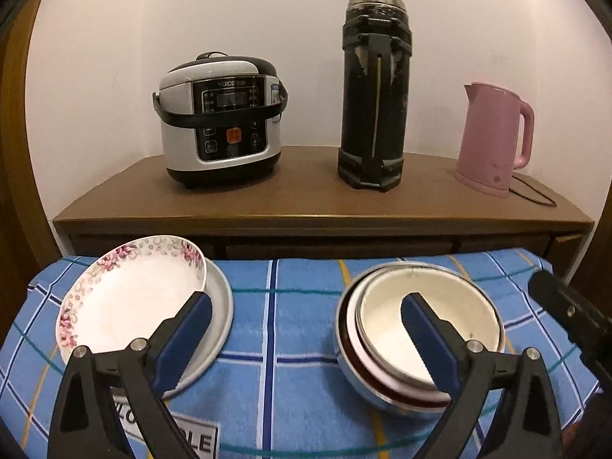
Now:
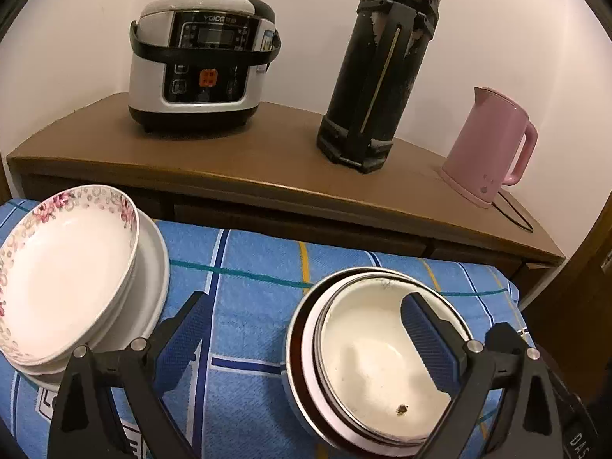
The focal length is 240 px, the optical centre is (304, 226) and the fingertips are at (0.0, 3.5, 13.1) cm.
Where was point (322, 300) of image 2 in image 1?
[356, 293]
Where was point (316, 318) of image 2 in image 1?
[355, 307]
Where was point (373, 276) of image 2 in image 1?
[396, 267]
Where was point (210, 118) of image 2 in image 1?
[242, 169]
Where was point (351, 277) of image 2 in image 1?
[378, 271]
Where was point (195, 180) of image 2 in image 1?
[240, 222]
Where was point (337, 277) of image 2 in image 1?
[367, 275]
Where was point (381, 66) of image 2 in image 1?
[374, 95]
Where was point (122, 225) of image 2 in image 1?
[187, 264]
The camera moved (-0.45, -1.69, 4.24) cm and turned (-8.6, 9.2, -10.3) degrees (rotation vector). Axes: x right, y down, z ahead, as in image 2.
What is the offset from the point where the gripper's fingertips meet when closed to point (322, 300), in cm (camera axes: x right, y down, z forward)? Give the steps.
Match in image 1: (356, 293)
Lens distortion: small
Corrected for the turn = (356, 293) rotated by (8.6, -9.2, 10.3) degrees = (307, 259)
Shift in y = 259 - 300 = -41 px
Pixels from centre = 259 - 226 = 33 px
Depth = (focal length * move down - pixels from centre * move ahead) / shift = (240 * (-1.69) - 33 * 4.24) / (-41) = (-405.6 - 139.92) / (-41) = -545.52 / (-41) = 13.3 cm
Right of the camera: about 1.0 cm
Down from the camera: about 4.3 cm
From the fingertips = (right, down, depth) - fingertips = (1.0, 4.3, 13.3) - (0.0, 3.5, 13.1) = (1.0, 0.8, 0.2) cm
Between the fingers? yes
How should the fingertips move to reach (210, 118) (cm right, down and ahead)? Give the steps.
Match in image 1: (242, 169)
Lens distortion: too large to triangulate
Depth: about 26.1 cm
Right of the camera: about -11.8 cm
Down from the camera: about -13.4 cm
From the fingertips = (right, down, depth) - fingertips = (-11.8, -13.4, 26.1) - (0.0, 3.5, 13.1) = (-11.8, -16.9, 13.0) cm
Between the fingers? no
